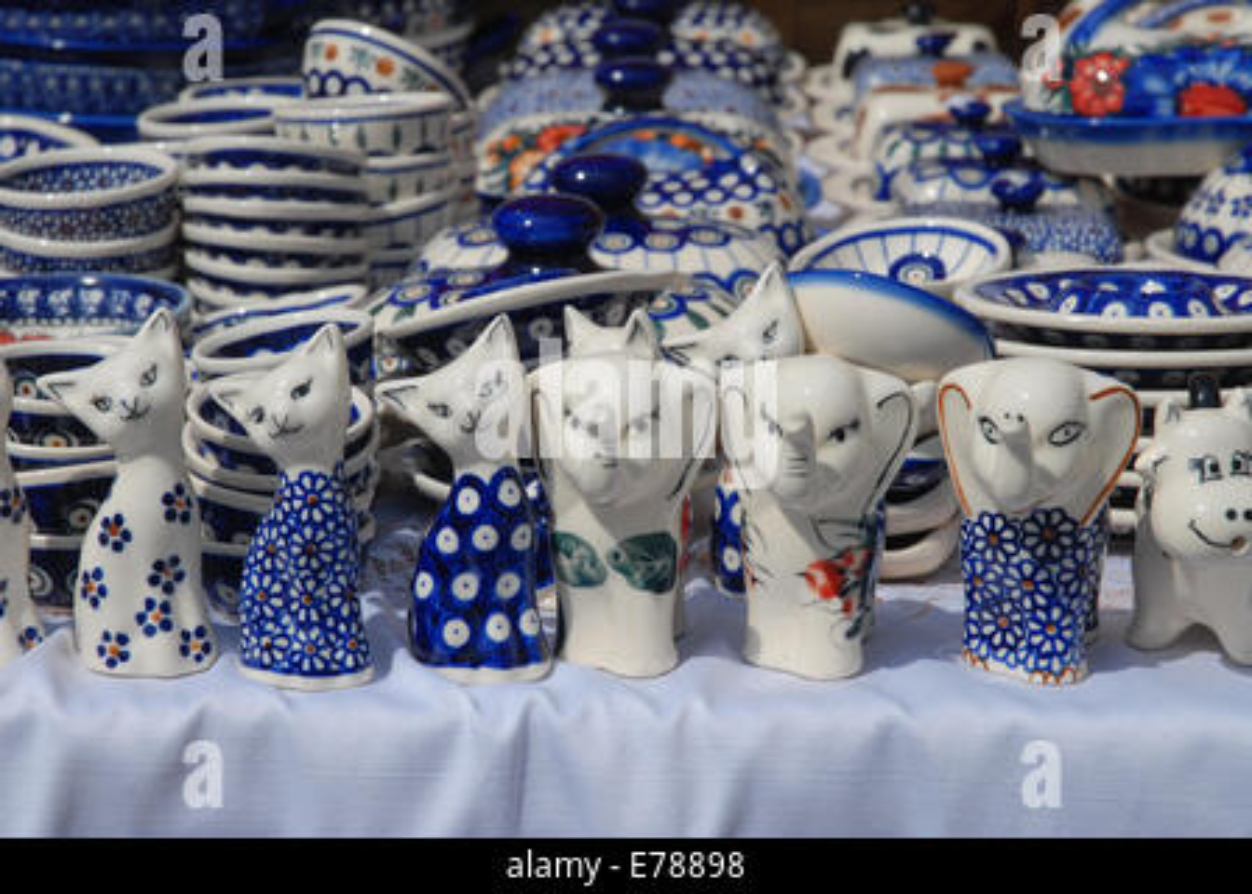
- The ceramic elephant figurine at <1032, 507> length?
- 11.6 centimeters.
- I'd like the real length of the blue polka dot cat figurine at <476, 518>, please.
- Around 13.2 centimeters, longest side.
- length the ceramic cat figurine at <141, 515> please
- Best guess, 12.9 centimeters.
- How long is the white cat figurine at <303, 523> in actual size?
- Roughly 12.3 centimeters at its longest.
